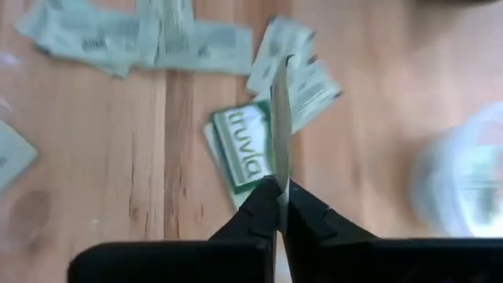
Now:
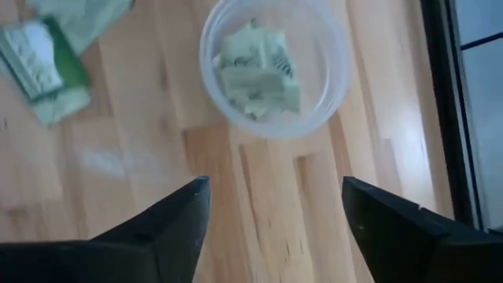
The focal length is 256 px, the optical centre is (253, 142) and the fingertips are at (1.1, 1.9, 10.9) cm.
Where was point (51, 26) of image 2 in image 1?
[266, 113]
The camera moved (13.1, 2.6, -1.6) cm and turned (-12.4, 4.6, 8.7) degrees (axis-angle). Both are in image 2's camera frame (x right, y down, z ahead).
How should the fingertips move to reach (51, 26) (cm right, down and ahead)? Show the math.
Match in image 1: (266, 113)
Lens distortion: small
Corrected for the turn = (266, 113) rotated by (12.4, -4.6, -8.7) degrees = (236, 55)
Parallax in x = 236 − 51 = 185 px
Pixels from centre = 236 − 253 = -17 px
Depth = (focal length × move right − pixels from centre × move ahead) / parallax = (256 × 13.1 − (-17) × (-1.6)) / 185 = (3353.6 − 27.2) / 185 = 3326.4 / 185 = 18.0 cm
Right of the camera ≈ -14.5 cm
Down from the camera ≈ -8.2 cm
From the fingertips = (right, down, depth) − fingertips = (-14.5, -8.2, 18.0) − (1.1, 1.9, 10.9) = (-15.6, -10.1, 7.1) cm
Would the fingertips close on that exact spot? no
